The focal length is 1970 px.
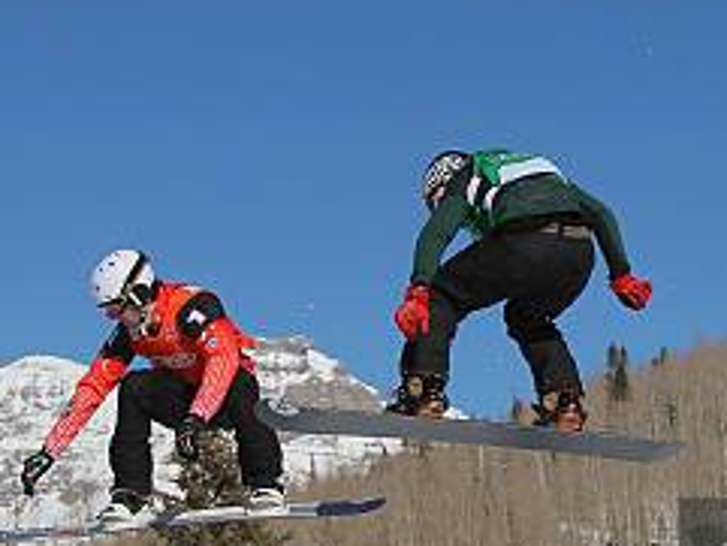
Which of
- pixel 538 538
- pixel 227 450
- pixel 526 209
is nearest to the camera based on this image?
pixel 526 209

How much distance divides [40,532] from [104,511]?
1.67 feet

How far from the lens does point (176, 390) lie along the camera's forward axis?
10.5 m

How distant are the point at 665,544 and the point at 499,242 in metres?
66.3

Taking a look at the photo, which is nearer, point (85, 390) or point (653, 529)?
point (85, 390)

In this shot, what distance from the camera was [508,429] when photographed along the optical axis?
32.5ft

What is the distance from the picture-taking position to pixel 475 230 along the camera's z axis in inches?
384

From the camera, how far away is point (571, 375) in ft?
33.4

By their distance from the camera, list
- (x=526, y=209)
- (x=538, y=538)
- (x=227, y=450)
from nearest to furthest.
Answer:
(x=526, y=209)
(x=227, y=450)
(x=538, y=538)

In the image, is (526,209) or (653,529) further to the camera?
(653,529)

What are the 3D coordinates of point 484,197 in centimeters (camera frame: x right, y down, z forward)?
(59, -37, 965)

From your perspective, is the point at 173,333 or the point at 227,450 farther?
the point at 227,450

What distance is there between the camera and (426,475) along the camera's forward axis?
63.3 meters

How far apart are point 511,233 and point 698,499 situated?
61.6 meters

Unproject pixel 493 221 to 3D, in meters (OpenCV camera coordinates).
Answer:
(0.63, -0.25, 9.63)

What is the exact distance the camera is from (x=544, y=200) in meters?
9.61

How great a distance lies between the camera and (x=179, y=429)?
10401mm

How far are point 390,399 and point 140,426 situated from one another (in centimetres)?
155

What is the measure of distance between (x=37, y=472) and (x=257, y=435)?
1.22 metres

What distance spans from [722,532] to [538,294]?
190 feet

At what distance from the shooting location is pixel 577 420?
33.0 ft

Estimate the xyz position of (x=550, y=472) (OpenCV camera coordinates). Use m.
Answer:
(7.32, 7.80, 76.66)

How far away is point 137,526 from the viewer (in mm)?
10594
